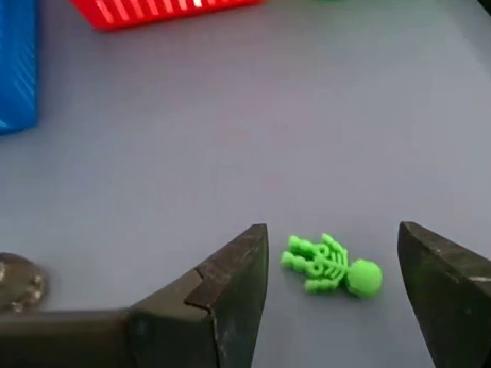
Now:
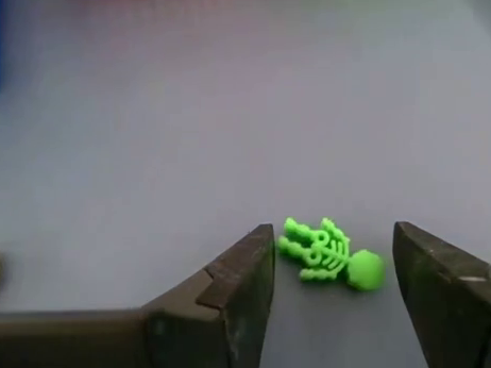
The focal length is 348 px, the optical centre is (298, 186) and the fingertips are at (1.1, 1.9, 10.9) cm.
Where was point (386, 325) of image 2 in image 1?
[385, 330]
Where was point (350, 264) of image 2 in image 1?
[349, 273]
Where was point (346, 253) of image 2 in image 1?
[346, 264]
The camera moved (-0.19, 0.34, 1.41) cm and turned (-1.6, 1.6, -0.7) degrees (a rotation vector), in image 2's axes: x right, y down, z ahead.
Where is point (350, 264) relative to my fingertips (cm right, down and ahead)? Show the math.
Match in image 1: (349, 273)
Lens distortion: small
Without the rotation = (349, 273) rotated by (1.6, -1.6, 0.7) degrees = (338, 263)
Disparity in x = 338 - 350 = -12 px
Pixels from centre = 338 - 298 = 40 px
Depth = (focal length * move right - pixels from centre * move ahead) / disparity = (348 * (-0.19) - 40 * 1.41) / (-12) = (-66.12 - 56.4) / (-12) = -122.52 / (-12) = 10.2 cm
Right of the camera = (x - centre x) * depth / focal length = (350 - 298) * 10.2 / 348 = 1.5 cm
Down from the camera = (y - centre y) * depth / focal length = (264 - 186) * 10.2 / 348 = 2.3 cm
From the fingertips = (right, down, depth) - fingertips = (1.5, 2.3, 10.2) - (1.1, 1.9, 10.9) = (0.4, 0.4, -0.7) cm
Between the fingers? yes
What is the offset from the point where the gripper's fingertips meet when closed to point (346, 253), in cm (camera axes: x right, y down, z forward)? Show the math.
Match in image 1: (346, 264)
Lens distortion: small
Without the rotation = (346, 264) rotated by (1.6, -1.6, 0.7) degrees = (335, 254)
Disparity in x = 335 - 346 = -11 px
Pixels from centre = 335 - 298 = 37 px
Depth = (focal length * move right - pixels from centre * move ahead) / disparity = (348 * (-0.19) - 37 * 1.41) / (-11) = (-66.12 - 52.17) / (-11) = -118.29 / (-11) = 10.8 cm
Right of the camera = (x - centre x) * depth / focal length = (346 - 298) * 10.8 / 348 = 1.5 cm
Down from the camera = (y - centre y) * depth / focal length = (253 - 186) * 10.8 / 348 = 2.1 cm
From the fingertips = (right, down, depth) - fingertips = (1.5, 2.1, 10.8) - (1.1, 1.9, 10.9) = (0.4, 0.2, -0.1) cm
Between the fingers? yes
